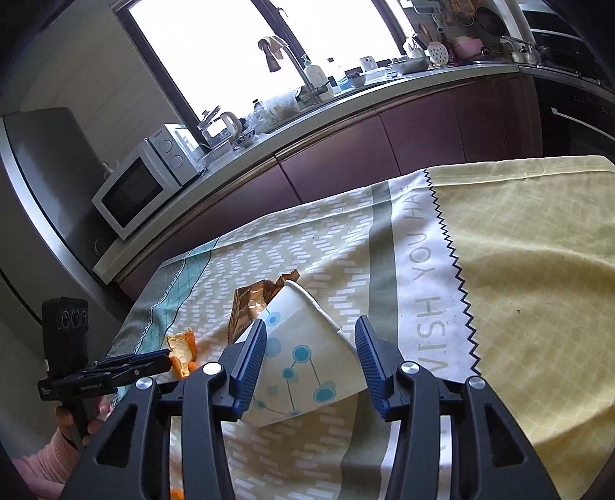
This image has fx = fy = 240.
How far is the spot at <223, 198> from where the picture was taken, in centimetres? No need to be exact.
It's about 62 centimetres away.
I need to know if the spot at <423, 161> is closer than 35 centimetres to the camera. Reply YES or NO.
NO.
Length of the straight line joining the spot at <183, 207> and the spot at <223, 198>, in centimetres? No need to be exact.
~12 centimetres
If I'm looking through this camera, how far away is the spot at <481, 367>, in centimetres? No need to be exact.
10 centimetres or so.
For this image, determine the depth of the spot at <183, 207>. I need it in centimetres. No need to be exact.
Close to 60 centimetres.
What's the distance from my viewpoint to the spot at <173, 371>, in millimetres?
Looks like 215 millimetres.
